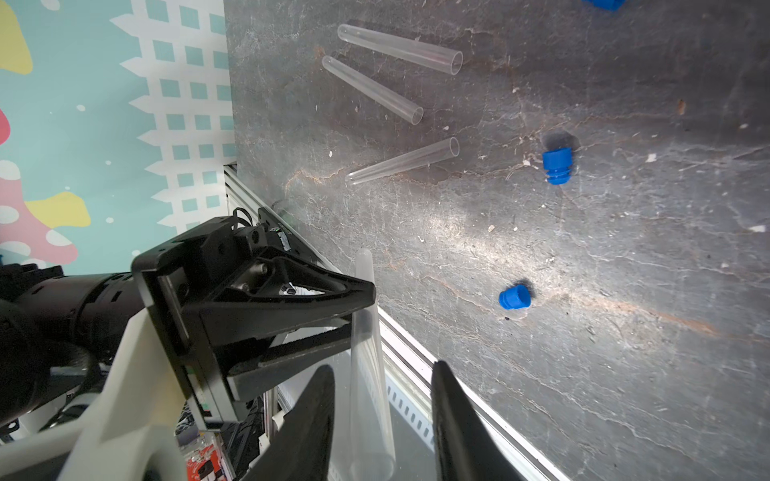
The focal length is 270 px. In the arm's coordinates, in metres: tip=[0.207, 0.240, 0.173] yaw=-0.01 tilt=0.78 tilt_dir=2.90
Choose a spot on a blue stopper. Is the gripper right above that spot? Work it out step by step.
Blue stopper: pixel (514, 298)
Where the gripper would land: (528, 255)
Offset right in the picture ≈ -0.002 m
Offset up in the picture ≈ -0.030 m
Picture right, in the arm's axes = (cos(yaw), sin(yaw)) = (cos(-0.01), sin(-0.01)) = (1.000, -0.010)
Picture up, in the arm's axes = (-sin(yaw), cos(yaw)) = (0.010, 1.000)
Move = offset right × picture right + offset up × picture up = -0.002 × (1.000, -0.010) + (-0.030) × (0.010, 1.000) = (-0.002, -0.030) m
Target = tip + move = (0.207, 0.240) + (-0.002, -0.030) = (0.205, 0.210) m
Length of the move = √((-0.002)² + (-0.030)²) = 0.030 m
Lined up (within 0.02 m)? 0.030 ≥ 0.02, so no
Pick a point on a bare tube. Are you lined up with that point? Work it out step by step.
Bare tube: pixel (445, 149)
Where the gripper would land: (528, 255)
Offset right in the picture ≈ -0.074 m
Offset up in the picture ≈ 0.072 m
Picture right, in the arm's axes = (cos(yaw), sin(yaw)) = (cos(-0.01), sin(-0.01)) = (1.000, -0.010)
Picture up, in the arm's axes = (-sin(yaw), cos(yaw)) = (0.010, 1.000)
Move = offset right × picture right + offset up × picture up = -0.074 × (1.000, -0.010) + 0.072 × (0.010, 1.000) = (-0.073, 0.073) m
Target = tip + move = (0.207, 0.240) + (-0.073, 0.073) = (0.134, 0.313) m
Length of the move = √((-0.073)² + 0.073²) = 0.103 m
Lined up (within 0.02 m)? 0.103 ≥ 0.02, so no
